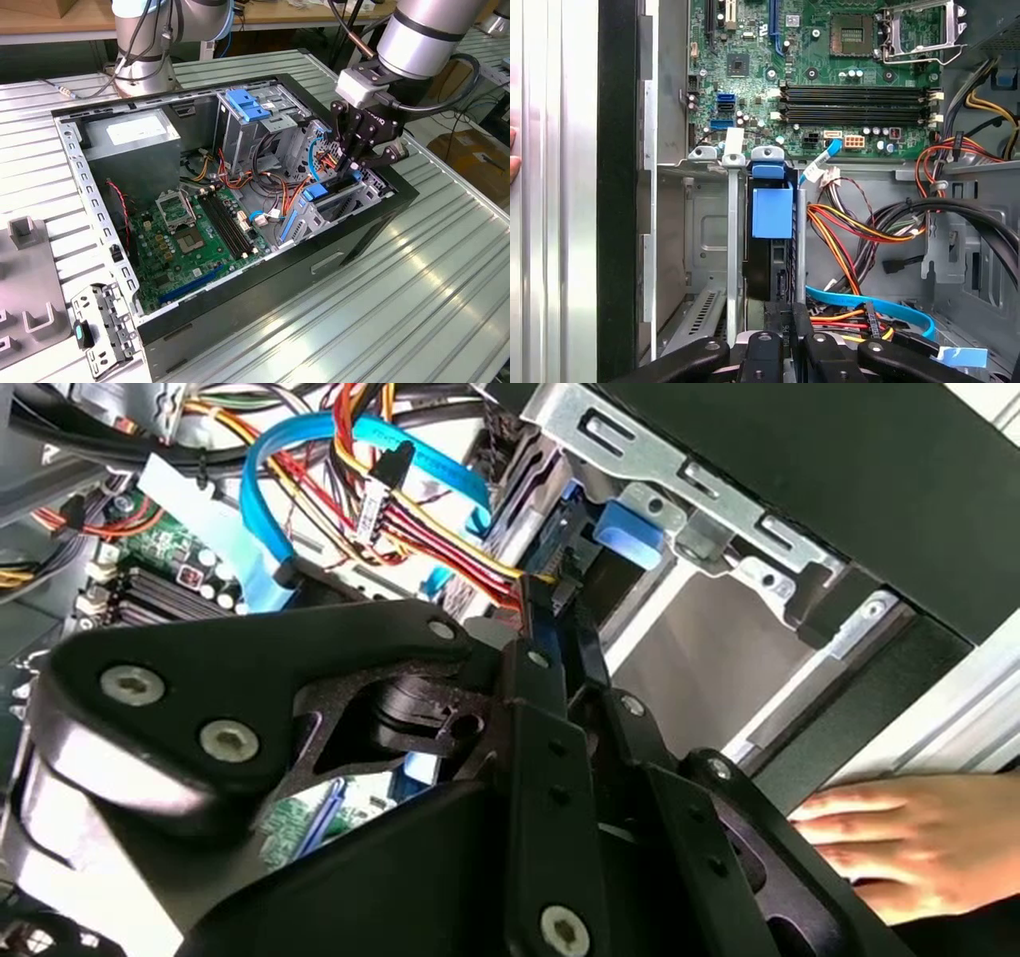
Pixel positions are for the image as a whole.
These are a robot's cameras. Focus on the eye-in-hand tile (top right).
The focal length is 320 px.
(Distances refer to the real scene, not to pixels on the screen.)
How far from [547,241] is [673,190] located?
16.5 cm

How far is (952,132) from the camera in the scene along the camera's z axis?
0.301 meters

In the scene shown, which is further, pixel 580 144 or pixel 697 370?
pixel 580 144

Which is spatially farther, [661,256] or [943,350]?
[661,256]

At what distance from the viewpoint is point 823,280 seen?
0.325 meters

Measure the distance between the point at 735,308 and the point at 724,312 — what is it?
95mm

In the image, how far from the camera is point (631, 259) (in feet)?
0.500

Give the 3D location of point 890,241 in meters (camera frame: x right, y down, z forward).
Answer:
(0.099, 0.036, 0.249)

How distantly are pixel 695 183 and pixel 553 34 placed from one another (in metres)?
0.213

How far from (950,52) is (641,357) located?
344mm

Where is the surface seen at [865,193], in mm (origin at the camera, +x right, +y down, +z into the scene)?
(102, -2, 321)

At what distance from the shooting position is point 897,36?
0.302 m

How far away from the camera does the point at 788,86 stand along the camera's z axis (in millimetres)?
301

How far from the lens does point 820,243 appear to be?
1.064 ft

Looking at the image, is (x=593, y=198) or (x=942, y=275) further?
(x=593, y=198)

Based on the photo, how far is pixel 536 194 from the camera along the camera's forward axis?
12.89 inches

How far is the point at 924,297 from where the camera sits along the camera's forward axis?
32.7cm
